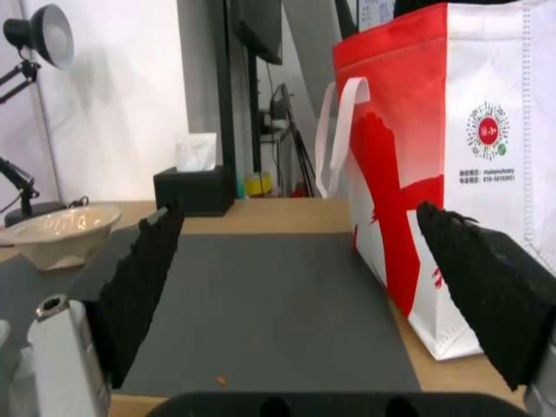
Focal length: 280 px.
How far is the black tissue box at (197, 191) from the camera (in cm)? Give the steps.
Physical size: about 22.7 cm
Edges: (155, 194), (234, 190)
Size in the image = sqrt((234 - 155)^2 + (194 - 190)^2) = 79 px
Distance = focal length * physical size / size in the image = 280 * 22.7 / 79 = 80.5 cm
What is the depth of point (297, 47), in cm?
191.9
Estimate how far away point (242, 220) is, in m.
0.745
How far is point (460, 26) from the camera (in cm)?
28.4
